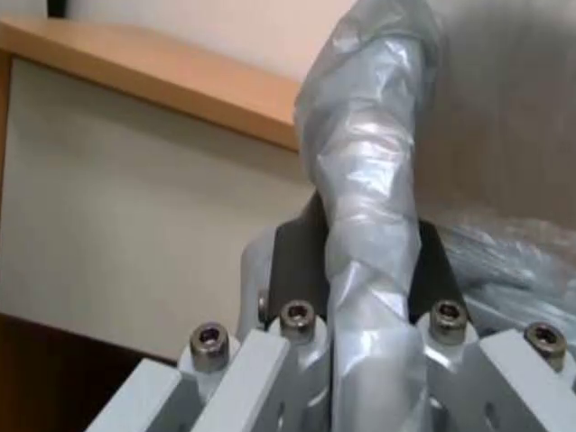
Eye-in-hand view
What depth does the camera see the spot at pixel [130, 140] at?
31.1 centimetres
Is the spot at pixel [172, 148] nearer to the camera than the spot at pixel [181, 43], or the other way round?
the spot at pixel [172, 148]
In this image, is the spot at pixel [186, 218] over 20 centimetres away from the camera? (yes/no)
yes
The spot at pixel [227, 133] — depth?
31.0 centimetres
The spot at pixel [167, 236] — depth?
32.8 centimetres
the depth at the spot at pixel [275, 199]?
32.3 centimetres
